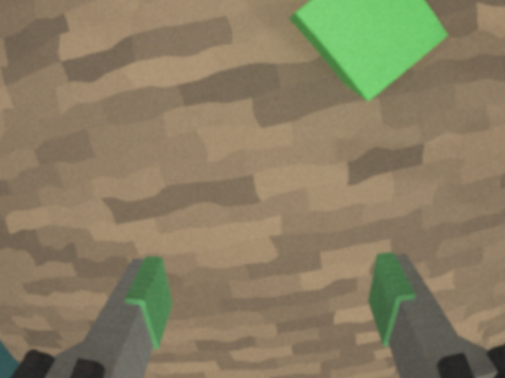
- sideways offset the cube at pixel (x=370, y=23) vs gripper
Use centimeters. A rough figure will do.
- right 5 cm
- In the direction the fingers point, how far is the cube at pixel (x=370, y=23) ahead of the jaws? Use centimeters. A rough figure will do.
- ~9 cm
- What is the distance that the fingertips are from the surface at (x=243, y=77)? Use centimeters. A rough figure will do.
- ~16 cm
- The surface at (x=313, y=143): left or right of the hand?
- right
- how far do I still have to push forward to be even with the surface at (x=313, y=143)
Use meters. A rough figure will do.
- ~0.15 m
